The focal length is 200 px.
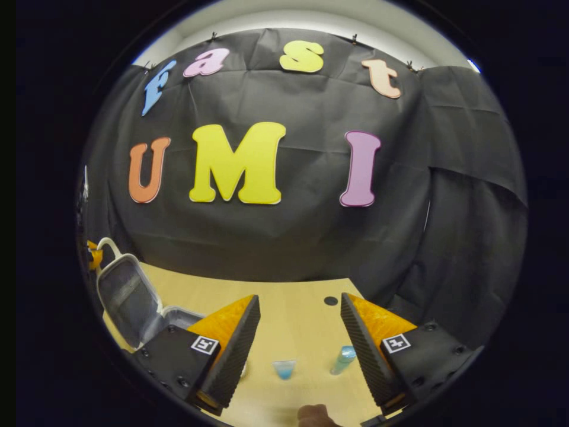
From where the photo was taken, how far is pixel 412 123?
716mm

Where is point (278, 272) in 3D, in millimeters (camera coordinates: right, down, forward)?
(-27, 272, 767)

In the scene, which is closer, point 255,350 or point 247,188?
point 255,350

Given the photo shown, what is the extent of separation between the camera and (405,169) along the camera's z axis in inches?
29.53

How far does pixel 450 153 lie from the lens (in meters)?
0.657

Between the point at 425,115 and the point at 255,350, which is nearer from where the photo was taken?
the point at 255,350

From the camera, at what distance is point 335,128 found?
2.147 feet

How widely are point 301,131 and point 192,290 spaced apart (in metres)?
0.788

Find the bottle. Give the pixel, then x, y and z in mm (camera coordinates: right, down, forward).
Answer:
[343, 359], at (115, 332, 272)

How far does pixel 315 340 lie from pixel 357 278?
46.3cm

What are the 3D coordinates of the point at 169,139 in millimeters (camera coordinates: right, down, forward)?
(-454, -342, 621)

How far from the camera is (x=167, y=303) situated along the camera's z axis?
1.736ft

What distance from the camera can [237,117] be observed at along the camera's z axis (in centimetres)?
63.2

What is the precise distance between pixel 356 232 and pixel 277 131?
547 millimetres

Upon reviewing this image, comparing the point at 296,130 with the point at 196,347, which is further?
the point at 296,130

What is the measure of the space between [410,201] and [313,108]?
0.644m

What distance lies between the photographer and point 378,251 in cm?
81.0

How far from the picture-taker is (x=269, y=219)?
704 millimetres

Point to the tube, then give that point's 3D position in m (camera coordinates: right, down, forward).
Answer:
(284, 369), at (-0.008, 0.356, 0.273)
